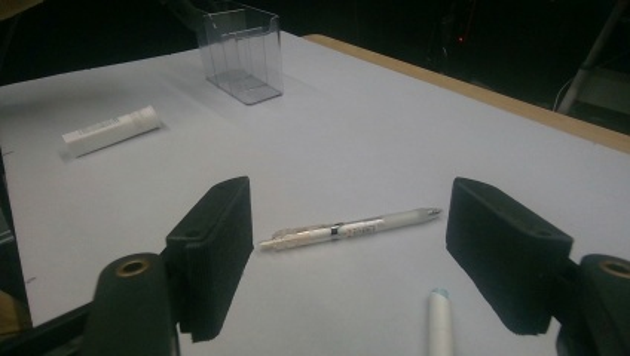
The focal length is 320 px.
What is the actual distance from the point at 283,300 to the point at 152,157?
21.4 centimetres

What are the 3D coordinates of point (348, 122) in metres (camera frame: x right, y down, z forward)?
(0.040, -0.067, 0.391)

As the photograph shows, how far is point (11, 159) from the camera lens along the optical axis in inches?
12.65

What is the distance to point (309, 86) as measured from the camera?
476 millimetres

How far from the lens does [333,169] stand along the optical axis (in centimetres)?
31.6

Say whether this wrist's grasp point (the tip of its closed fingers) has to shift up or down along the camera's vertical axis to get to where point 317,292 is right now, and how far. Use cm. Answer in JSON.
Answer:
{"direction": "down", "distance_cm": 6.9}

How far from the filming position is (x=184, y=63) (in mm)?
551

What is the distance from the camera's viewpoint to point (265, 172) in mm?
312

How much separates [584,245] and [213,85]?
46.7 centimetres

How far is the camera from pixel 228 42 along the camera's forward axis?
0.391 meters

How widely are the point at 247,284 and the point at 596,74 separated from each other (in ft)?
5.725

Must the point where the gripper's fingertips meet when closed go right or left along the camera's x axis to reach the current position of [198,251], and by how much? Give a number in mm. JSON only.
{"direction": "left", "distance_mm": 32}

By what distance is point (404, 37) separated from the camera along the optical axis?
1550 mm

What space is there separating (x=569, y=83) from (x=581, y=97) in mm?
78

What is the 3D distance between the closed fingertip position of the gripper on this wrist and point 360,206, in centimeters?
16.8

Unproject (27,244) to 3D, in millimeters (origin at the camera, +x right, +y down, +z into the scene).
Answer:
(-214, 50, 239)

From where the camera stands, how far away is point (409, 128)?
382 mm

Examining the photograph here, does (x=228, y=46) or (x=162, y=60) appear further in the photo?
(x=162, y=60)

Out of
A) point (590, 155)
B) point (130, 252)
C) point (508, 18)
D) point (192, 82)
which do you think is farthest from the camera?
point (508, 18)

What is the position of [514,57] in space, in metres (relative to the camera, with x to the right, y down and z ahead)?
(1.019, -0.616, 1.635)

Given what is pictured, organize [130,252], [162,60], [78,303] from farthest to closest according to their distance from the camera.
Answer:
1. [162,60]
2. [130,252]
3. [78,303]

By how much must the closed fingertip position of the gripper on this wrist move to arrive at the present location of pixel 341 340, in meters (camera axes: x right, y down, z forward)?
(0.006, 0.088, 0.074)

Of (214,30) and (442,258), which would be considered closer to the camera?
(442,258)

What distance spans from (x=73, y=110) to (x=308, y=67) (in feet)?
1.109

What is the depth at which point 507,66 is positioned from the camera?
1687 millimetres

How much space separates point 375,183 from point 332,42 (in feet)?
1.677

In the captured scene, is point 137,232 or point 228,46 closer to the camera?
point 137,232
